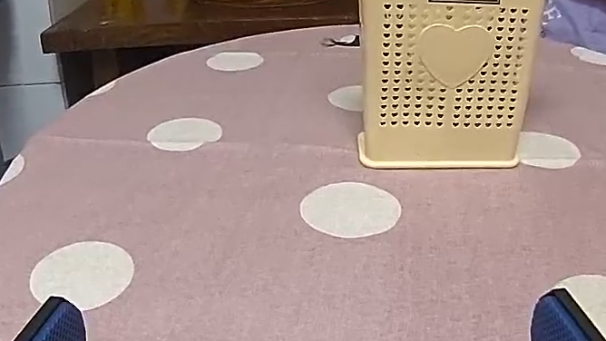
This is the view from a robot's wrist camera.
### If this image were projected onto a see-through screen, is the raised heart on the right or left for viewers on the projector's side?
Right

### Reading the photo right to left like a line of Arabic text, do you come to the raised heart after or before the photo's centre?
Before

